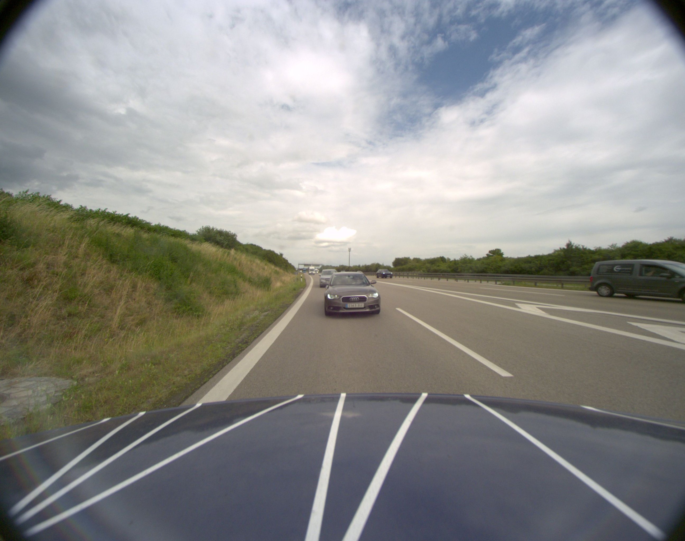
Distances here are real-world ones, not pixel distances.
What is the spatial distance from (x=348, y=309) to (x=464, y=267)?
190 ft

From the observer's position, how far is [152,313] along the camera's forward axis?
8.38 meters

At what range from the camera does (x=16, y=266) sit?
6410mm

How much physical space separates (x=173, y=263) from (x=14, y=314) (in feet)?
30.0

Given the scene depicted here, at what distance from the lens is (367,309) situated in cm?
743

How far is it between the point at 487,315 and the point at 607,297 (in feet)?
27.7

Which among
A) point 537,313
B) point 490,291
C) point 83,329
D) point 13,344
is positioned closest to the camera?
point 13,344

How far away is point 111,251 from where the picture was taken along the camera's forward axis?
9.87m

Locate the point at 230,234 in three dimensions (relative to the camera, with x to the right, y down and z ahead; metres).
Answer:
(-25.24, -8.49, 53.57)

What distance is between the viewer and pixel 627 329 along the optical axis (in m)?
5.99

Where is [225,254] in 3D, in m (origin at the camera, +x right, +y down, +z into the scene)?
(-12.85, -2.02, 26.06)

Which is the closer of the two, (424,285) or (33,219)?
(33,219)

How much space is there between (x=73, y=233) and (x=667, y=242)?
2059 inches

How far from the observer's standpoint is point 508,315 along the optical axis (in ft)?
26.7

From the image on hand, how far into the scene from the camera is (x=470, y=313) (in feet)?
28.3

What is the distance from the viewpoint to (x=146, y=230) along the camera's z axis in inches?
972

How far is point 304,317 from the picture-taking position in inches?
341

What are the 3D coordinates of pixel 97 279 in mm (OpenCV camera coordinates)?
(-8305, 229, 8111)

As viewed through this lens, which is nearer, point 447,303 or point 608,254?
point 447,303

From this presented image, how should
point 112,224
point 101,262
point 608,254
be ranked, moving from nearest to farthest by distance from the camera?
point 101,262, point 112,224, point 608,254

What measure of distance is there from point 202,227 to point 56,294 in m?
48.1

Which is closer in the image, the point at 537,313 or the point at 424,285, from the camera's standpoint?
the point at 537,313

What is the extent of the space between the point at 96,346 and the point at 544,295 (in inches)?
729
